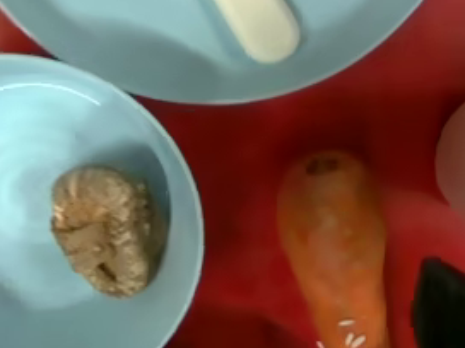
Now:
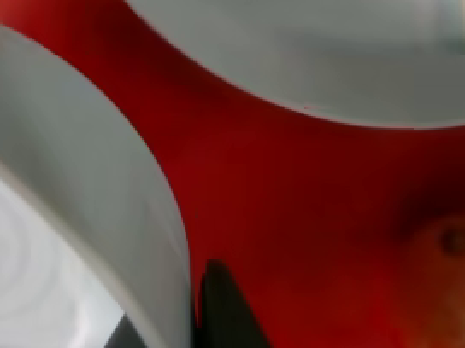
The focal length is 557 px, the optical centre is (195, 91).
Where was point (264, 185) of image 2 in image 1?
[186, 133]
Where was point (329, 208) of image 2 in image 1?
[232, 151]
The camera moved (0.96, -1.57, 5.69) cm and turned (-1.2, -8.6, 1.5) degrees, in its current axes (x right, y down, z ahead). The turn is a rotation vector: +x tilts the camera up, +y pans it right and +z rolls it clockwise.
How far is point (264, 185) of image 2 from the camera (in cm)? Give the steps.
Same point in image 1: (186, 133)
Lens distortion: small
With the camera's turn undone = (186, 133) rotated by (1.2, 8.6, -1.5) degrees = (271, 121)
Disparity in y = 121 − 185 = -64 px
Pixels from centre = 121 − 91 = 30 px
Depth = (focal length × move down − pixels from centre × move ahead) ÷ disparity = (557 × (-1.57) − 30 × 5.69) ÷ (-64) = (-874.49 − 170.7) ÷ (-64) = -1045.19 ÷ (-64) = 16.3 cm
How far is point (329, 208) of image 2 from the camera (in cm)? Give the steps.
Same point in image 1: (232, 151)
Lens distortion: small
With the camera's turn undone = (232, 151) rotated by (1.2, 8.6, -1.5) degrees = (319, 138)
Disparity in y = 138 − 208 = -70 px
Pixels from centre = 138 − 91 = 47 px
Depth = (focal length × move down − pixels from centre × move ahead) ÷ disparity = (557 × (-1.57) − 47 × 5.69) ÷ (-70) = (-874.49 − 267.43) ÷ (-70) = -1141.92 ÷ (-70) = 16.3 cm
